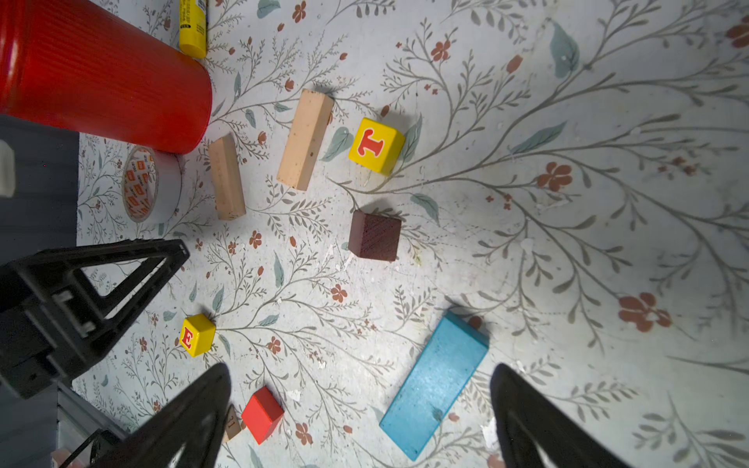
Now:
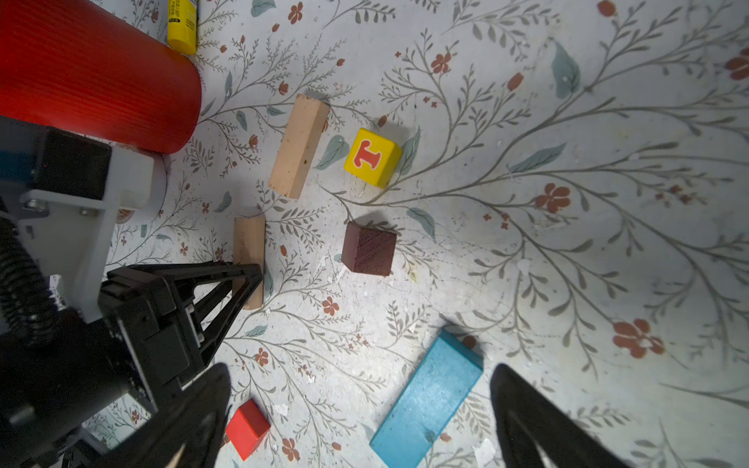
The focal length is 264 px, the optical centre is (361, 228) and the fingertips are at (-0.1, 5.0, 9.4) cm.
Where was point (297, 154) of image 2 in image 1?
[303, 147]
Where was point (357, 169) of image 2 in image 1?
[361, 158]
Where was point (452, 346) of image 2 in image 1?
[458, 326]
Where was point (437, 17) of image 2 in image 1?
[436, 6]
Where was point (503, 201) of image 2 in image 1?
[504, 182]
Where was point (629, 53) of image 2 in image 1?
[628, 28]
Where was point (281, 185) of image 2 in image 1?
[289, 178]
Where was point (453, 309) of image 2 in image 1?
[458, 291]
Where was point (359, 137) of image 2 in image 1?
[363, 126]
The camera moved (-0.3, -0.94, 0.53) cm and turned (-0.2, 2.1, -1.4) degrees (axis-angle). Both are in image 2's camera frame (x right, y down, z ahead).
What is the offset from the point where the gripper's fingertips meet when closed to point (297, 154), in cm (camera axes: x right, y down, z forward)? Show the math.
Same point in image 1: (303, 147)
Lens distortion: small
With the camera's turn undone = (303, 147) rotated by (0.2, -2.1, 1.4) degrees = (295, 144)
Disparity in y = 144 - 154 = -10 px
Pixels from centre = 144 - 228 = -84 px
Depth = (focal length * move down - pixels from centre * move ahead) / disparity = (264 * (-0.94) - (-84) * 0.53) / (-10) = (-248.16 - (-44.52)) / (-10) = -203.64 / (-10) = 20.4 cm
Right of the camera ~ -4.9 cm
Down from the camera ~ -5.4 cm
Offset = (right, down, depth) - fingertips = (-4.9, -5.4, 20.4) - (-0.1, 5.0, 9.4) = (-4.8, -10.4, 11.0) cm
Between the fingers? no
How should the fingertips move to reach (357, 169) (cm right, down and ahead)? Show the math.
Same point in image 1: (361, 158)
Lens distortion: small
With the camera's turn undone = (361, 158) rotated by (0.2, -2.1, 1.4) degrees = (353, 157)
Disparity in y = 157 - 169 = -12 px
Pixels from centre = 157 - 228 = -71 px
Depth = (focal length * move down - pixels from centre * move ahead) / disparity = (264 * (-0.94) - (-71) * 0.53) / (-12) = (-248.16 - (-37.63)) / (-12) = -210.53 / (-12) = 17.5 cm
Right of the camera ~ -0.3 cm
Down from the camera ~ -3.7 cm
Offset = (right, down, depth) - fingertips = (-0.3, -3.7, 17.5) - (-0.1, 5.0, 9.4) = (-0.2, -8.7, 8.1) cm
Between the fingers? no
